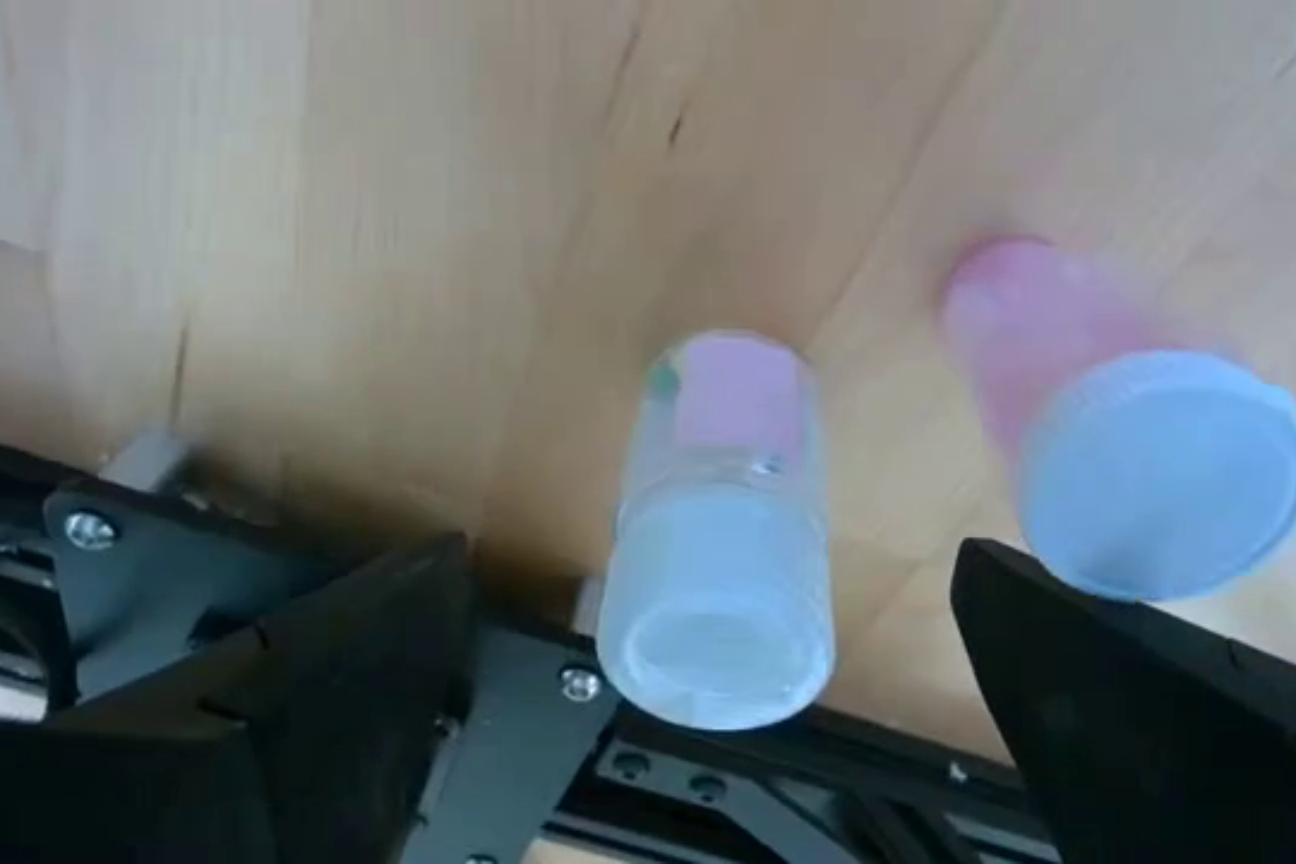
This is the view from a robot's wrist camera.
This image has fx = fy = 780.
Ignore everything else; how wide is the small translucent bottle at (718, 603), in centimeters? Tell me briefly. The small translucent bottle at (718, 603) is roughly 3 cm across.
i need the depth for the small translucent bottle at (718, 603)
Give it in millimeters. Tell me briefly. The estimated depth of the small translucent bottle at (718, 603) from the camera is 96 mm.
